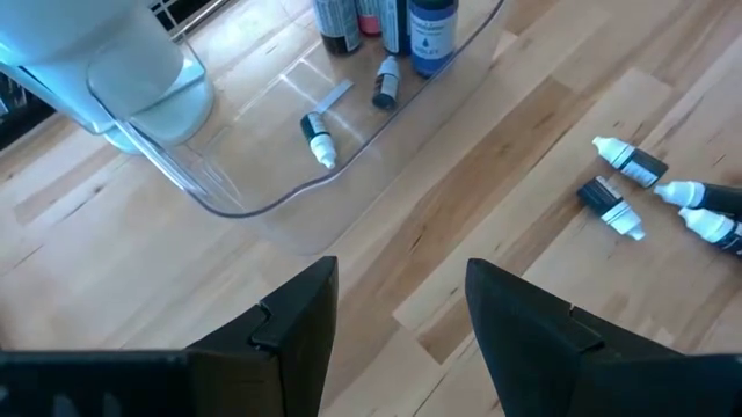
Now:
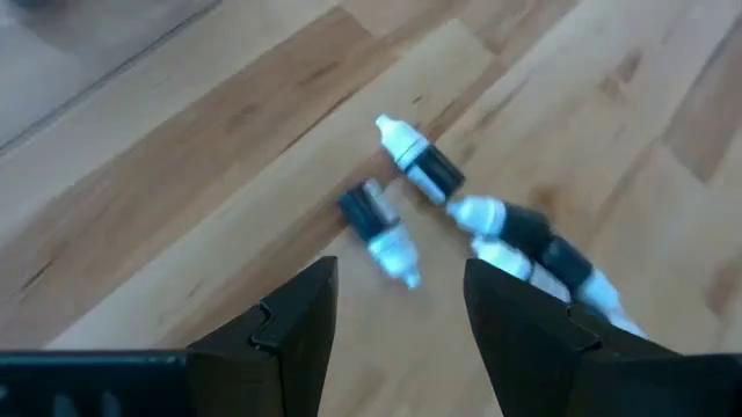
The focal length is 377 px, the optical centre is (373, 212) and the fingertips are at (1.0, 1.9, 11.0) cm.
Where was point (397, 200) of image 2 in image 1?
[618, 186]
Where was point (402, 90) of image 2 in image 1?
[604, 120]
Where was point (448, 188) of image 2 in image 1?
[655, 175]
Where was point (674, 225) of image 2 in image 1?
out of view
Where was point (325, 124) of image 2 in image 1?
[556, 148]
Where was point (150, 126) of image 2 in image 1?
[454, 163]
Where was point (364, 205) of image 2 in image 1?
[596, 191]
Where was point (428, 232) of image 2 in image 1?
[642, 207]
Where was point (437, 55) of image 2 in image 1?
[625, 94]
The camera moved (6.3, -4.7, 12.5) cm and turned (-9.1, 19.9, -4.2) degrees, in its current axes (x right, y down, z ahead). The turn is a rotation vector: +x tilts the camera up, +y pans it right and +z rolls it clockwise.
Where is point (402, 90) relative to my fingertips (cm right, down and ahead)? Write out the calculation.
Same point in image 1: (604, 120)
Lens distortion: small
Without the rotation = (604, 120) rotated by (9.1, -19.9, 4.2) degrees = (464, 82)
Parallax in x = 464 − 402 = 62 px
Pixels from centre = 464 − 373 = 91 px
Depth = (focal length × move right − pixels from centre × move ahead) ÷ parallax = (377 × 6.3 − 91 × 12.5) ÷ 62 = (2375.1 − 1137.5) ÷ 62 = 1237.6 ÷ 62 = 20.0 cm
Right of the camera = (x − centre x) × depth ÷ focal length = (402 − 373) × 20.0 ÷ 377 = 1.5 cm
Down from the camera = (y − centre y) × depth ÷ focal length = (90 − 212) × 20.0 ÷ 377 = -6.5 cm
Offset = (right, down, depth) − fingertips = (1.5, -6.5, 20.0) − (1.0, 1.9, 11.0) = (0.5, -8.4, 9.0) cm
Would the fingertips close on that exact spot? no
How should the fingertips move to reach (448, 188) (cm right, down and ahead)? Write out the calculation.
Same point in image 1: (655, 175)
Lens distortion: small
Without the rotation = (655, 175) rotated by (9.1, -19.9, 4.2) degrees = (495, 138)
Parallax in y = 138 − 188 = -50 px
Pixels from centre = 138 − 212 = -74 px
Depth = (focal length × move down − pixels from centre × move ahead) ÷ parallax = (377 × (-4.7) − (-74) × 12.5) ÷ (-50) = (-1771.9 − (-925)) ÷ (-50) = -846.9 ÷ (-50) = 16.9 cm
Right of the camera = (x − centre x) × depth ÷ focal length = (448 − 373) × 16.9 ÷ 377 = 3.4 cm
Down from the camera = (y − centre y) × depth ÷ focal length = (188 − 212) × 16.9 ÷ 377 = -1.1 cm
Offset = (right, down, depth) − fingertips = (3.4, -1.1, 16.9) − (1.0, 1.9, 11.0) = (2.4, -3.0, 5.9) cm
Would the fingertips close on that exact spot? no
